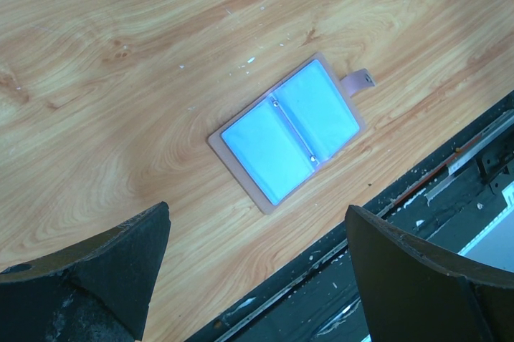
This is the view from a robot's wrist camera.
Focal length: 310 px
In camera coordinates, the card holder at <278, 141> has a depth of 33 cm.
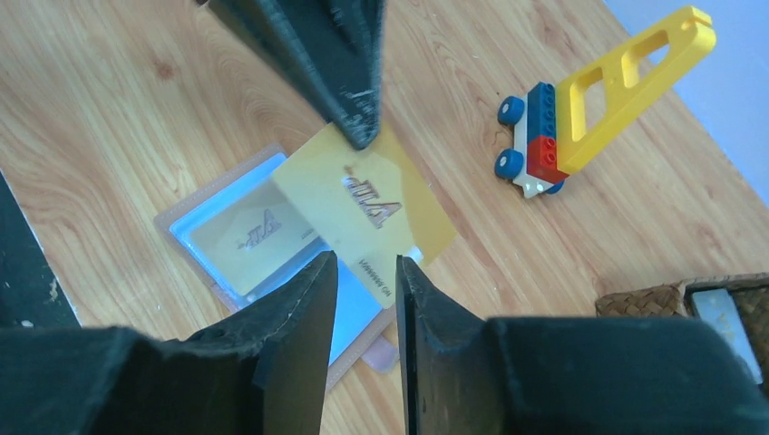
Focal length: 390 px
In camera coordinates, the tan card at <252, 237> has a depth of 26 cm.
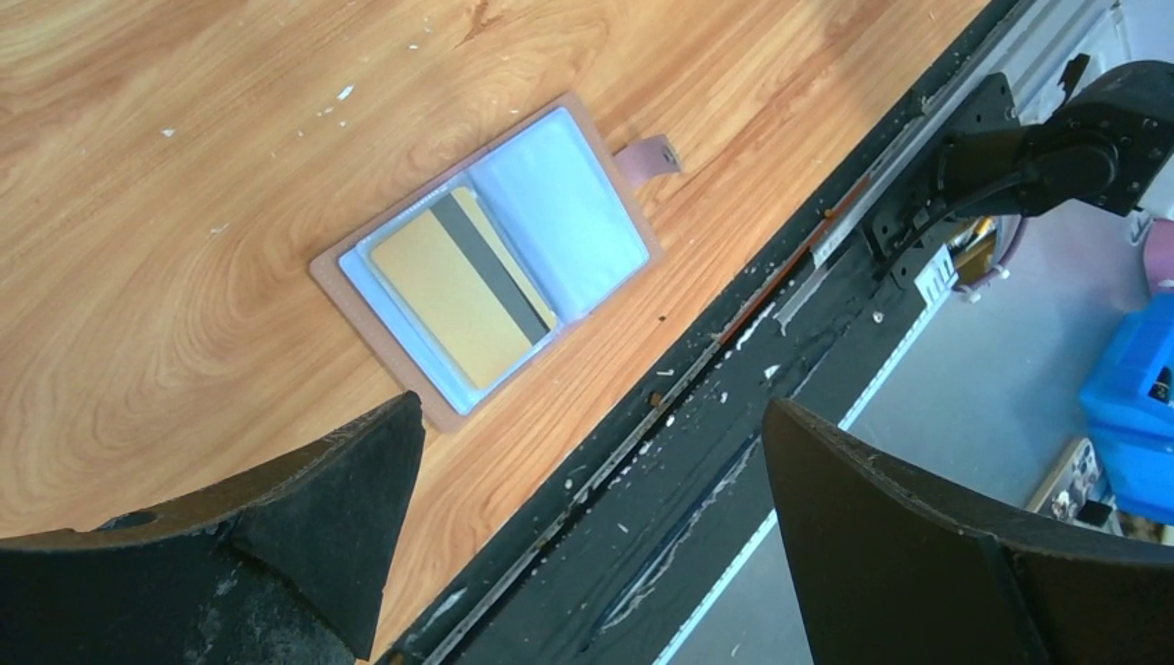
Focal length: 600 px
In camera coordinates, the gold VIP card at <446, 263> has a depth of 28 cm.
